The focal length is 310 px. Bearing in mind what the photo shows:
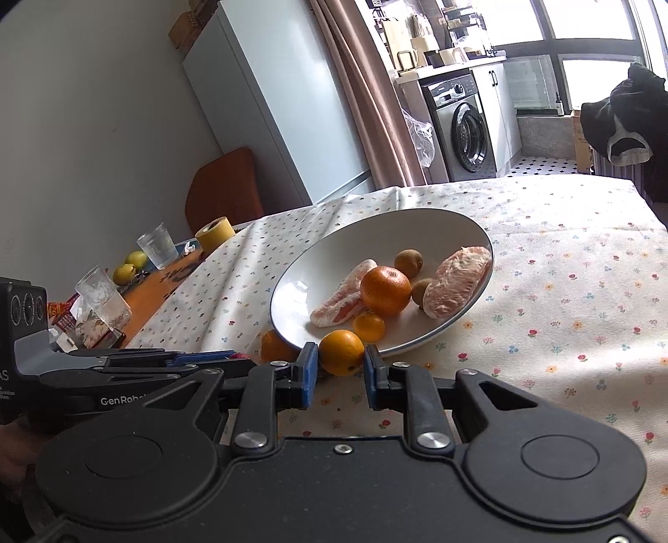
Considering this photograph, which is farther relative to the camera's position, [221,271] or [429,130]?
[429,130]

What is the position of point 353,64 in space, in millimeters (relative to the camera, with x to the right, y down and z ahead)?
(45, -832, 1026)

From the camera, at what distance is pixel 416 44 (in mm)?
1613

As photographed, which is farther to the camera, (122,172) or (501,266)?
(122,172)

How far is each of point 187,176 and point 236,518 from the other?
1516 mm

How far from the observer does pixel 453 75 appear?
1.491 meters

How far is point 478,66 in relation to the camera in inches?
64.51

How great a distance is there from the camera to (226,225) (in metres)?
0.617

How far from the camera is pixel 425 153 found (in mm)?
1449

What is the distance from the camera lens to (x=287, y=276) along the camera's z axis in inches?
12.78

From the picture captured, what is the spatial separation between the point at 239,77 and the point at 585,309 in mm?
1166

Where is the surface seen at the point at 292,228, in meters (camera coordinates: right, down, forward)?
(-0.088, -0.083, 0.545)

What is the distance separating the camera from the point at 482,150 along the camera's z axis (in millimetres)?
1774

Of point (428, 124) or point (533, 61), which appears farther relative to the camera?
point (533, 61)

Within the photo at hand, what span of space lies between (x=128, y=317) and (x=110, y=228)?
0.861 meters

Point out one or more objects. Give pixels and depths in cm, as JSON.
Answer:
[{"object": "white ceramic bowl", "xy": [480, 238], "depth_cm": 25.4}, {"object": "small round orange", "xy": [341, 351], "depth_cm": 13.0}]

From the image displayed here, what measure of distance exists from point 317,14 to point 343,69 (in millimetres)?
274

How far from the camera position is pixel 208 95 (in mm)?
1115
